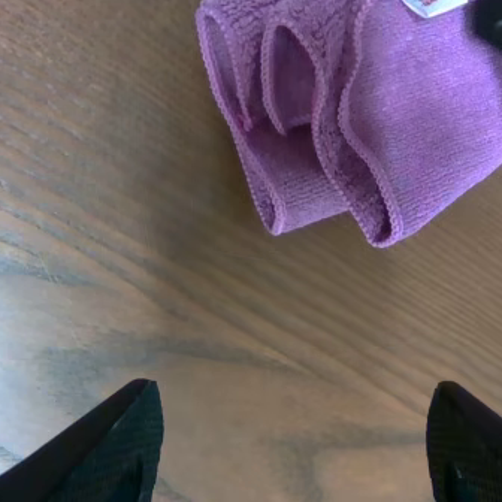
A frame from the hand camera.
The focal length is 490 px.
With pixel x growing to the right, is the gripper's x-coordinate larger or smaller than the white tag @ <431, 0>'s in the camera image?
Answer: Smaller
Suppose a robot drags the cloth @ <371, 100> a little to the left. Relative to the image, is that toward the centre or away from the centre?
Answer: Toward the centre
